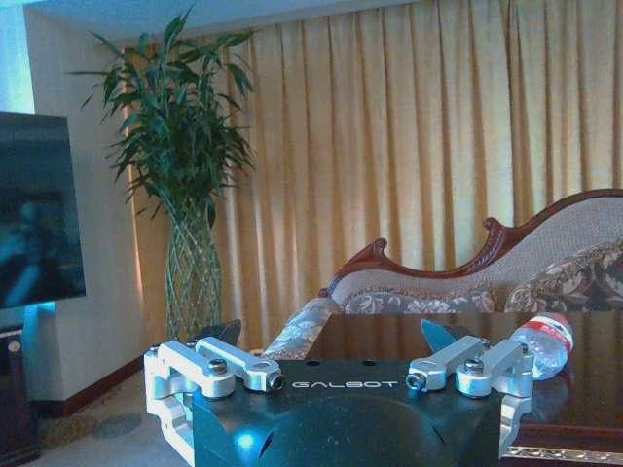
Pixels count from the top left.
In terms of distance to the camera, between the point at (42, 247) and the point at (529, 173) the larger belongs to the point at (529, 173).
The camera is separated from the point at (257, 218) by 2.73 metres.
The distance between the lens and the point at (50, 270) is 1.94 metres.
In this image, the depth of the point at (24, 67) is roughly 2.08 metres.
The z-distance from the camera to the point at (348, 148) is 2.58 metres.
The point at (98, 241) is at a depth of 2.51 metres.
